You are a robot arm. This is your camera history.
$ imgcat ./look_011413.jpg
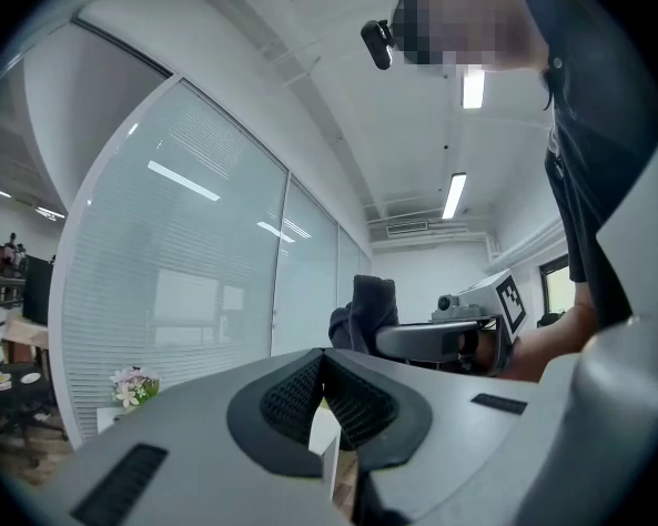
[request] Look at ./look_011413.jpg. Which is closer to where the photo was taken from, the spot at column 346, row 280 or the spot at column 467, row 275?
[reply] The spot at column 346, row 280
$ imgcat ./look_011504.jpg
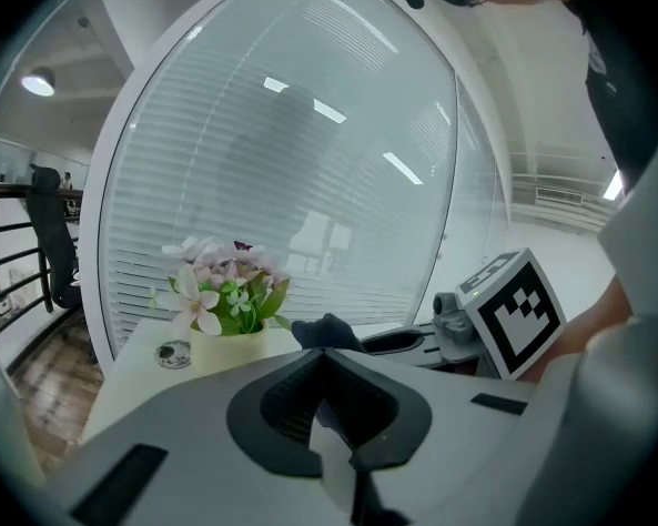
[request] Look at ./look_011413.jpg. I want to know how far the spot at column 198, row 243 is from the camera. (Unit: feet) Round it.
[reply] 2 feet
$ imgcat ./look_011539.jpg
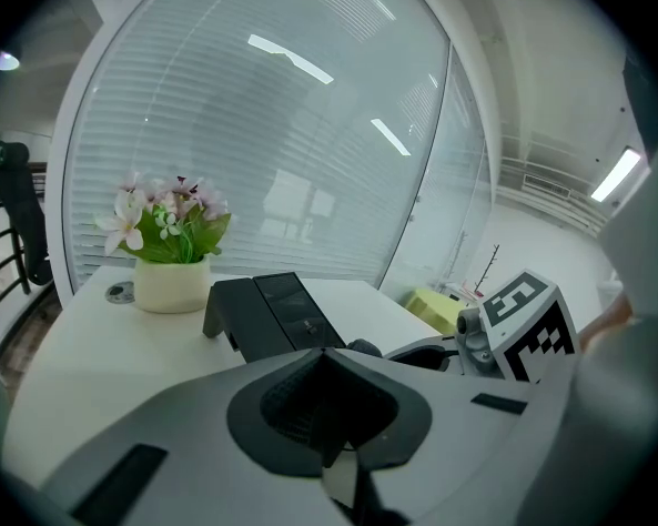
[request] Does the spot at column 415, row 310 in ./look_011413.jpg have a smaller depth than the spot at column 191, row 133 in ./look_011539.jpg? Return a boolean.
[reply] False
